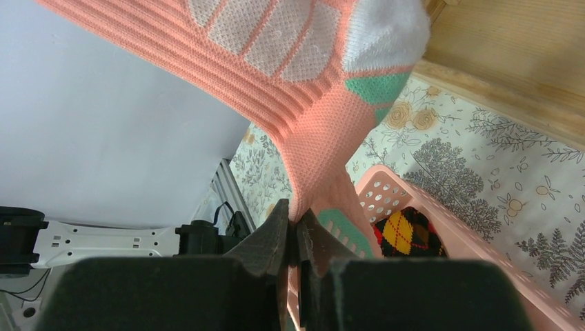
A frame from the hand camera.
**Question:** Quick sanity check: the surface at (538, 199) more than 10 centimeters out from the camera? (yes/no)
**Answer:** yes

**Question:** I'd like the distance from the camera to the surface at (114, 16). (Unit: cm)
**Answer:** 9.9

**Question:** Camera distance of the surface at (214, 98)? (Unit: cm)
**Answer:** 73.3

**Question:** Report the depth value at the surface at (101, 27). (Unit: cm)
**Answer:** 9.9

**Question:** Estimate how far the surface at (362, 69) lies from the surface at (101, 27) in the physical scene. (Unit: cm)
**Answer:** 9.2

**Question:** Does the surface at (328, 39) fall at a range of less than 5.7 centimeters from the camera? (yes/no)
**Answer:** no

